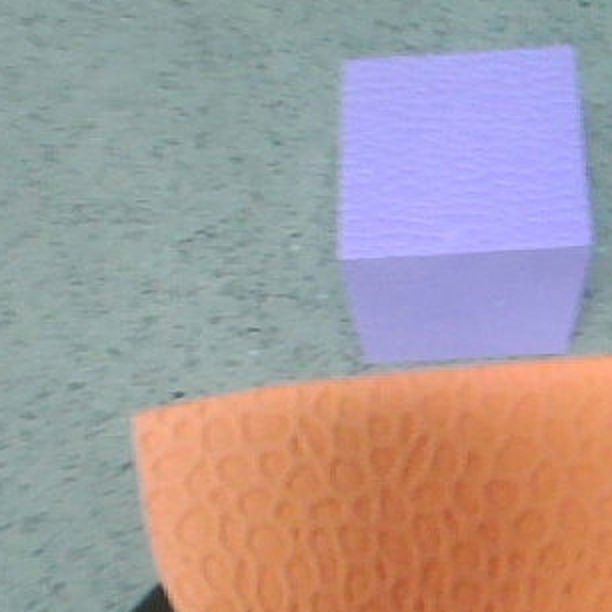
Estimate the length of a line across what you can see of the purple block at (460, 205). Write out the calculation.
Actual size ≈ 6.0 cm
Edges: (340, 213), (588, 198)
Size in pixels = √((588 - 340)² + (213 - 198)²) = 248 px
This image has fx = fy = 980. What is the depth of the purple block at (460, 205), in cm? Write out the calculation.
Depth = focal length · actual size / size in pixels = 980 · 6.0 / 248 = 23.7 cm
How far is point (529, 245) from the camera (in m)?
0.231
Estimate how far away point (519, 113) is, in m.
0.246
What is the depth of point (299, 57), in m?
0.335
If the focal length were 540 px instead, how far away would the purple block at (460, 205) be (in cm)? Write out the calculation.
Depth = focal length · actual size / size in pixels = 540 · 6.0 / 248 = 13.1 cm
